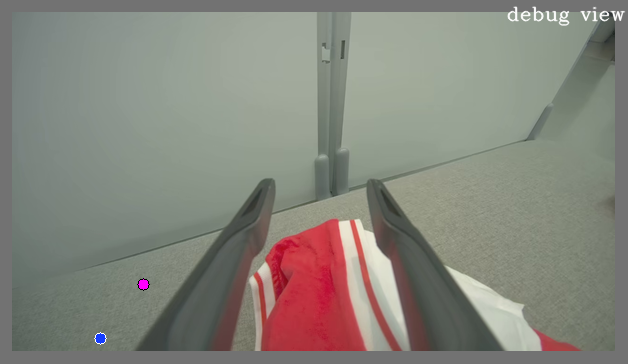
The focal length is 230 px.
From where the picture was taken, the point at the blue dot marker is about 16.4cm away.
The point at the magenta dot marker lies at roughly 19.9cm from the camera.
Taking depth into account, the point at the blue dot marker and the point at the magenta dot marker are 4.6cm apart.
